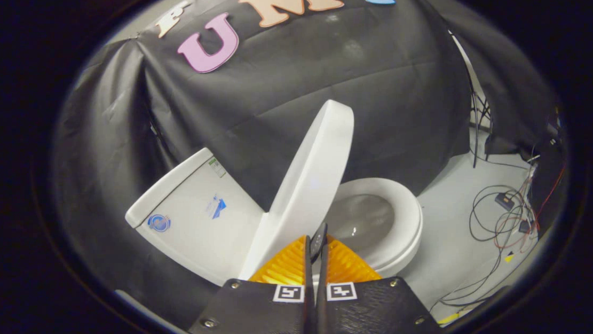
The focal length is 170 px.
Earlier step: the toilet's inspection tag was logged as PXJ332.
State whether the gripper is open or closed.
The gripper looks closed or nearly closed, with its fingers close together.

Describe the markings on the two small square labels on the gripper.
They have black-and-white blocky patterns, like fiducial markers.

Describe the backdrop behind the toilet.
The backdrop is a black, creased sheet with colourful cut-out letters on it.

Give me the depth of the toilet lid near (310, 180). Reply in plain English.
The toilet lid near (310, 180) sits about 12.8 cm away.

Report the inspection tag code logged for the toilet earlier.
The inspection tag code logged was PXJ332.

